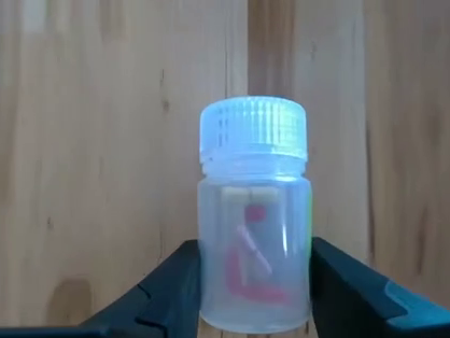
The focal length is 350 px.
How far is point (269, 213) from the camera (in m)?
0.091
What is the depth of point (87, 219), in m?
0.129
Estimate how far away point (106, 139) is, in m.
0.131
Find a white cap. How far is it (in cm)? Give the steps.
Location: (251, 125)
Edge pixels: (200, 130), (305, 128)
Span in the image = sqrt((305 - 200)^2 + (130 - 128)^2) = 105 px
Actual span: about 3.0 cm
Distance from the camera = focal length * actual span / span in the image = 350 * 3.0 / 105 = 10.0 cm
